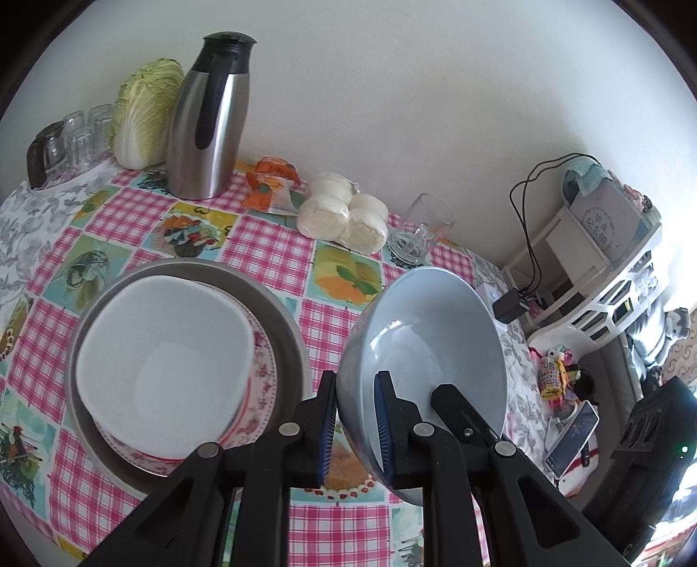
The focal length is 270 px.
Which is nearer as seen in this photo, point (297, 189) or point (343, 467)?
point (343, 467)

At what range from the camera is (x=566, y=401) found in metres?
0.475

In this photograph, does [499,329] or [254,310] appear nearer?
[254,310]

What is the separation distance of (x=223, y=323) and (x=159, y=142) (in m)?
0.413

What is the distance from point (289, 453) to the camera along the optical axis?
6.9 centimetres

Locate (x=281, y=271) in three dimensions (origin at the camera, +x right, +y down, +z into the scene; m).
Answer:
(-0.098, -0.048, 0.356)

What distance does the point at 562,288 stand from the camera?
30.70 inches

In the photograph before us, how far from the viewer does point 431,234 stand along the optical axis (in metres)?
0.434

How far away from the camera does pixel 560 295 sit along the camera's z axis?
0.780 m

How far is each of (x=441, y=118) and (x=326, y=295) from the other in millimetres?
433

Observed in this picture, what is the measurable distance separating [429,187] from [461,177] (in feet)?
0.277

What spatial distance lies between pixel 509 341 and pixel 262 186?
1.867 ft

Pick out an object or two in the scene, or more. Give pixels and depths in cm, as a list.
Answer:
- pale blue bowl (429,349): 15.9 cm
- stacked plates (279,349): 23.7 cm

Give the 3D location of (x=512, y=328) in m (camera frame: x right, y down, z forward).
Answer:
(0.378, 0.050, 0.552)

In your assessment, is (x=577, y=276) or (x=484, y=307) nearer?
(x=484, y=307)

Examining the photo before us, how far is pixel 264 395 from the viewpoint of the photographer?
0.211 m

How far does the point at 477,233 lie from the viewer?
2.173 ft

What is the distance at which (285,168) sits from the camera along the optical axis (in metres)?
0.438
